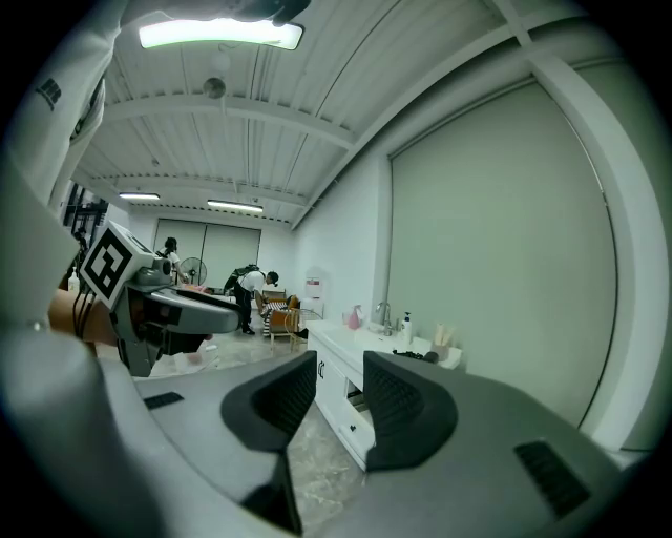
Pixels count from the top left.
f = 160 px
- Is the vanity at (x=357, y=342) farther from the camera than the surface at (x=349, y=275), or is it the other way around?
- The surface at (x=349, y=275)
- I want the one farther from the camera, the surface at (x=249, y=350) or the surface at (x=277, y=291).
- The surface at (x=277, y=291)
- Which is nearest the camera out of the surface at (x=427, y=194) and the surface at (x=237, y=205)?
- The surface at (x=427, y=194)
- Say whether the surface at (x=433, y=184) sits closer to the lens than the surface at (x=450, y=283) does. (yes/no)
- No
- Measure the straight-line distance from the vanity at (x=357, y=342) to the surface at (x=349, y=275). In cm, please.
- About 77 cm
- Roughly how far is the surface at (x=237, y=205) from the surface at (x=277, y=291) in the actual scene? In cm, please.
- About 279 cm
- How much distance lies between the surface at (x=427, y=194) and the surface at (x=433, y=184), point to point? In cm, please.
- About 10 cm
